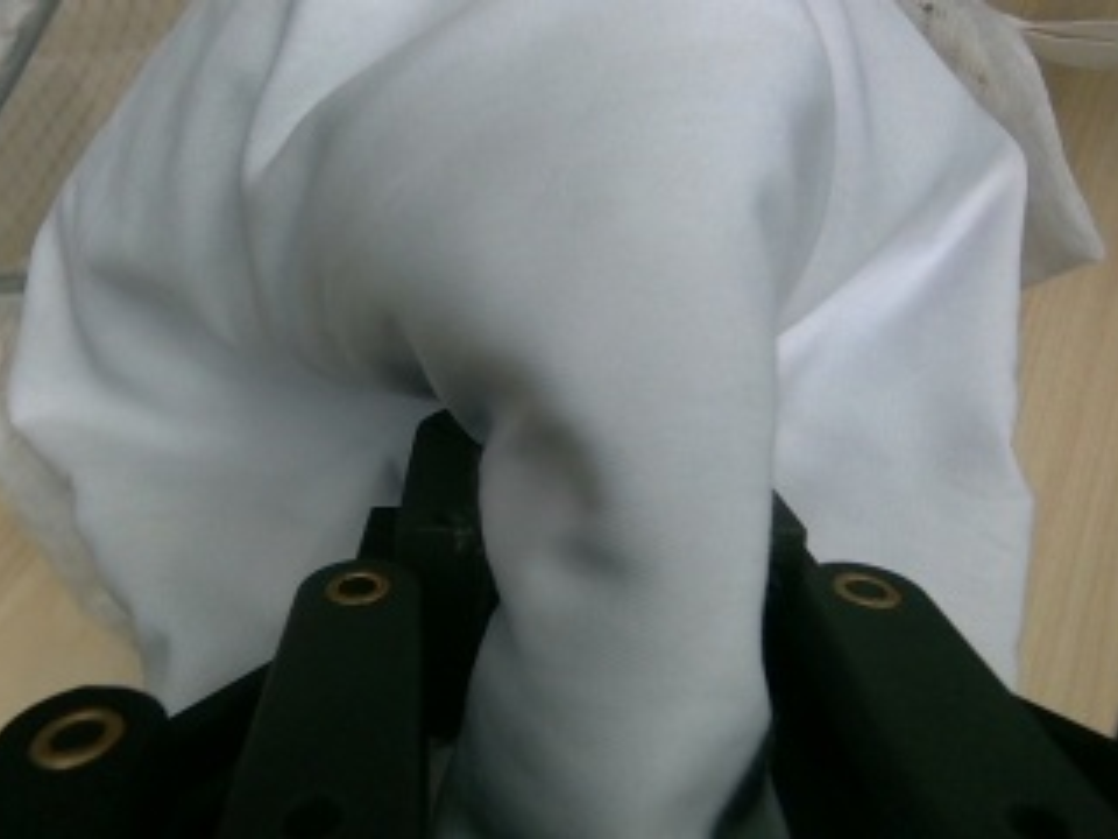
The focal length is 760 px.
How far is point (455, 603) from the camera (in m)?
0.08
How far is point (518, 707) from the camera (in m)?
0.07
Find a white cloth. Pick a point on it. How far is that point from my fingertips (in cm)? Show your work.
Where the fingertips would meet: at (564, 470), depth ~ 11.4 cm
White cloth: at (599, 221), depth ~ 7.0 cm
Ahead = object depth - fingertip depth = 7.0 - 11.4 = -4.4 cm
Right of the fingertips ~ 0.0 cm
Down from the fingertips ~ -2.6 cm
Total distance = sqrt(ahead**2 + right**2 + down**2) = sqrt((-4.4)**2 + 0.0**2 + (-2.6)**2) = 5.1 cm
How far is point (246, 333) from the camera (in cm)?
10.3
